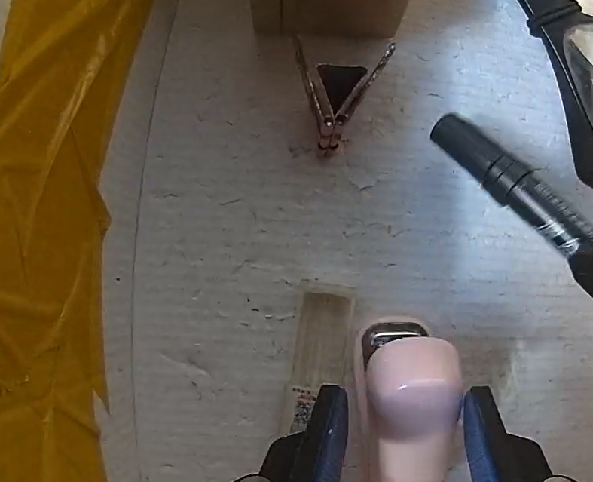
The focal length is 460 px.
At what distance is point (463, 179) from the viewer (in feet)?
0.51

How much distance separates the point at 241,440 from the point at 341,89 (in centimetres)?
11.6

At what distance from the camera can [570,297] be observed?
0.495 ft

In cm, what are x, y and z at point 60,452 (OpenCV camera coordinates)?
(-6.3, 5.0, 9.9)

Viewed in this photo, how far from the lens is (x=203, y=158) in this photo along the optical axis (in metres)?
0.15

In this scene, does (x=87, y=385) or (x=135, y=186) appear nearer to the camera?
(x=87, y=385)

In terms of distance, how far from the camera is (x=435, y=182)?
154 mm

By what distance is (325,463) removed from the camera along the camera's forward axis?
86mm

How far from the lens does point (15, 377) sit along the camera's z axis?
0.09m

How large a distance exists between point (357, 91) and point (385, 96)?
2.9 centimetres

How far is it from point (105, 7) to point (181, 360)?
4.40 inches

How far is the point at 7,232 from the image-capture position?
8.5cm

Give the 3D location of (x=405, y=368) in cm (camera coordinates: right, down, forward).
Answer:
(2.7, 3.2, 11.1)

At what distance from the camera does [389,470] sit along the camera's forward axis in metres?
0.12

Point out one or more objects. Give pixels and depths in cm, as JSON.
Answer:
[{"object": "binder clip", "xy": [337, 96], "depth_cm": 12.8}, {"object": "black marker", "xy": [501, 173], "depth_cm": 11.9}, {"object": "pink stapler", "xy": [411, 421], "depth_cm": 11.0}]

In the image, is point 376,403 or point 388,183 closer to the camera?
point 376,403

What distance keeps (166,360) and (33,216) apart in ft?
0.24

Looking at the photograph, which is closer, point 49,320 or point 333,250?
point 49,320
